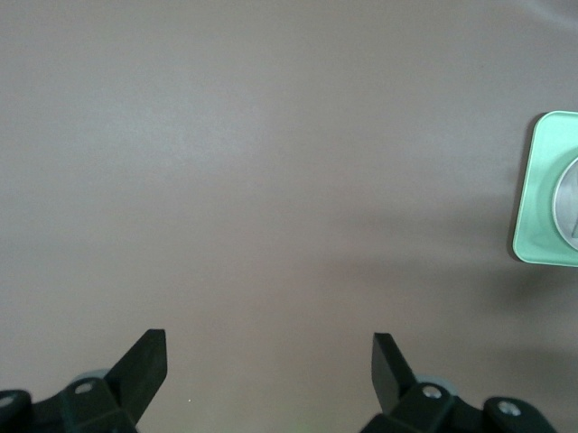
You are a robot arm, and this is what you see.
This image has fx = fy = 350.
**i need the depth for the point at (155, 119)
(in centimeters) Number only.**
59.9

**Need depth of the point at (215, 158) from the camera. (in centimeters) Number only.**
60.8

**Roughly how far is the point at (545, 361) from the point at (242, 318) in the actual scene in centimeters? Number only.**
57.5

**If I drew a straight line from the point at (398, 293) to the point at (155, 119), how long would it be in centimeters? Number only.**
52.9

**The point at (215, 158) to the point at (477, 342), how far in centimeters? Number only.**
58.7

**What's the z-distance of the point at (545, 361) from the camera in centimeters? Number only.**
65.5

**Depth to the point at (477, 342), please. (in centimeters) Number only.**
64.9

